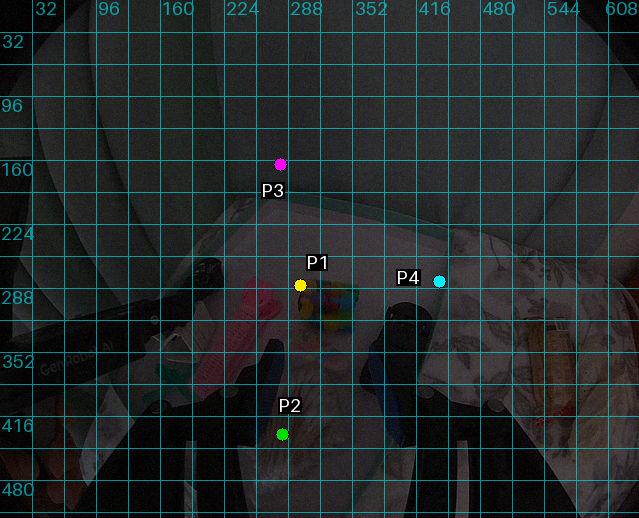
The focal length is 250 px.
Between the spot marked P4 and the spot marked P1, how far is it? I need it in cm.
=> About 13.1 cm apart.
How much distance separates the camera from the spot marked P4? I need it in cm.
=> That's 21.3 cm.
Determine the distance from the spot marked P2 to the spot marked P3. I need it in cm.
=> About 27.0 cm, straight-line.
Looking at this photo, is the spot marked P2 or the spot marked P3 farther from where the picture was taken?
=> Farther: the spot marked P3
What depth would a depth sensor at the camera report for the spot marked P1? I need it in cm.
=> Close to 23.0 cm.
